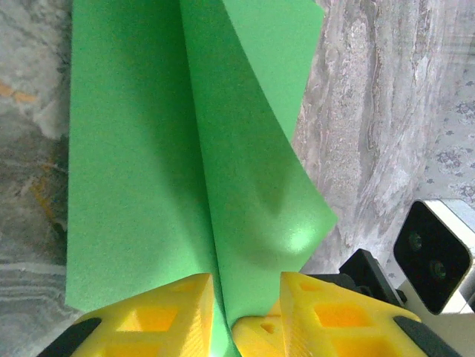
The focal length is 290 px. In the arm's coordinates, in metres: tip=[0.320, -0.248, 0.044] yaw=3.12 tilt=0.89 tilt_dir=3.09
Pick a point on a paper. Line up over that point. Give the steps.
Paper: at (149, 149)
Spot straight below the gripper: (188, 252)
Gap right in the image ≈ -0.010 m
Gap up in the image ≈ 0.044 m
Image right, in the arm's axes = (cos(yaw), sin(yaw)) = (cos(3.12), sin(3.12)) = (-1.000, 0.022)
Image up, in the arm's axes = (-sin(yaw), cos(yaw)) = (-0.022, -1.000)
Move = gap right × image right + gap up × image up = -0.010 × (-1.000, 0.022) + 0.044 × (-0.022, -1.000) = (0.009, -0.044) m
Goal = tip + move = (0.320, -0.248) + (0.009, -0.044) = (0.329, -0.292) m
Length of the move = √(0.009² + (-0.044)²) = 0.045 m
Lined up already (within 0.02 m)? 0.045 ≥ 0.02, so no
